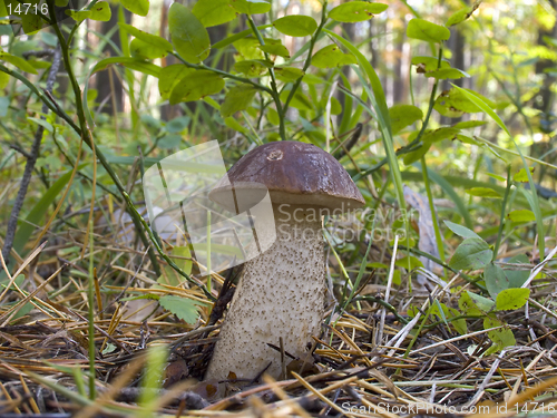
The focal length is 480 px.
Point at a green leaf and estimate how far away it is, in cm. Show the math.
Pixel: (523, 158)
Edge pixels: (474, 91), (543, 256)
Size in the image = sqrt((543 - 474)**2 + (256 - 91)**2) = 179 px
Physical size ~ 10.0 cm
Distance from the camera = focal length * physical size / size in the image = 480 * 10.0 / 179 = 26.8 cm
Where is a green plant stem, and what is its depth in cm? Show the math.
Pixel: (116, 178)
Edge pixels: (54, 25), (209, 299)
Size in the image = sqrt((209 - 54)**2 + (299 - 25)**2) = 315 px
Physical size ~ 17.0 cm
Distance from the camera = focal length * physical size / size in the image = 480 * 17.0 / 315 = 25.9 cm
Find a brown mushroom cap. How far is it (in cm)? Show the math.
Pixel: (289, 178)
Edge pixels: (223, 177), (353, 182)
Size in the image = sqrt((353 - 223)**2 + (182 - 177)**2) = 130 px
Physical size ~ 6.4 cm
Distance from the camera = focal length * physical size / size in the image = 480 * 6.4 / 130 = 23.6 cm
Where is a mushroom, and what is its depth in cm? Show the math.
Pixel: (285, 261)
Edge pixels: (254, 377), (305, 145)
Size in the image = sqrt((305 - 254)**2 + (377 - 145)**2) = 238 px
Physical size ~ 12.0 cm
Distance from the camera = focal length * physical size / size in the image = 480 * 12.0 / 238 = 24.2 cm
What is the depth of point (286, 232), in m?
0.251
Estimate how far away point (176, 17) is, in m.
0.254
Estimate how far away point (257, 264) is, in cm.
25.1
